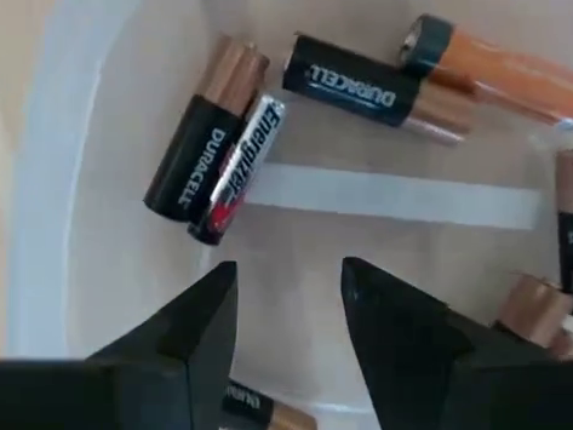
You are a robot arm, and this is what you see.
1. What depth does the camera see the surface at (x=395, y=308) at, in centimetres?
The camera is 7.8 centimetres from the surface at (x=395, y=308).
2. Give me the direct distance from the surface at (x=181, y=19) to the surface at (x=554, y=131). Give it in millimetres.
Straight line: 112 millimetres.
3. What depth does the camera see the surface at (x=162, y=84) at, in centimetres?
Maybe 11.1 centimetres.
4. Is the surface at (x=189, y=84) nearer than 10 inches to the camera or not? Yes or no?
Yes
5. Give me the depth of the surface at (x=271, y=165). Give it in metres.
I'd say 0.117 metres.
